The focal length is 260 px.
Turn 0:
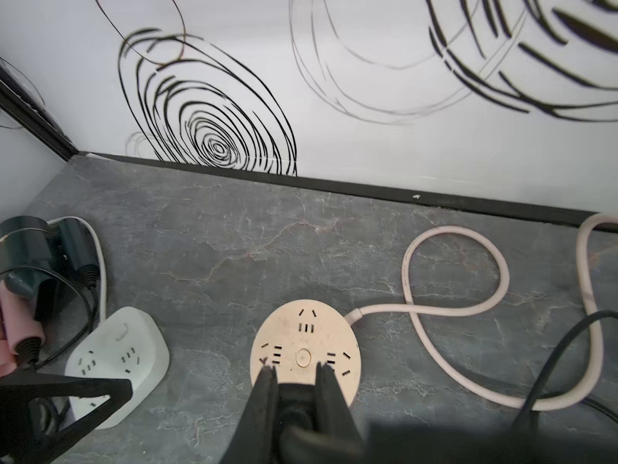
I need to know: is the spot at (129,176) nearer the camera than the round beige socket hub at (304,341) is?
no
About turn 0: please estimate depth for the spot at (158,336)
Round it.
around 0.30 m
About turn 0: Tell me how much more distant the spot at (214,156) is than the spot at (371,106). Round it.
around 0.16 m
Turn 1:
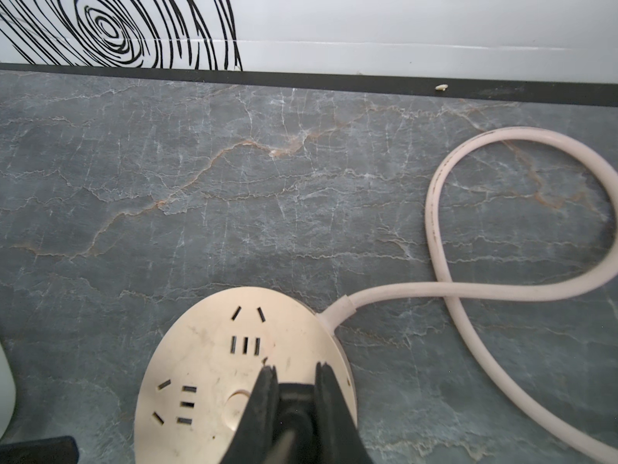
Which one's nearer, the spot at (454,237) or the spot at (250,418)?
the spot at (250,418)
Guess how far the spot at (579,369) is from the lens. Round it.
around 0.13 m
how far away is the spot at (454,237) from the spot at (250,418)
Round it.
around 0.15 m
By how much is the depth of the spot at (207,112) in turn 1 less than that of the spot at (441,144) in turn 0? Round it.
0.10 m
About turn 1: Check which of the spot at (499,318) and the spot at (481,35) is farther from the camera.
the spot at (481,35)
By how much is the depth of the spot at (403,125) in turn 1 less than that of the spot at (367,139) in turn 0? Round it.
0.15 m
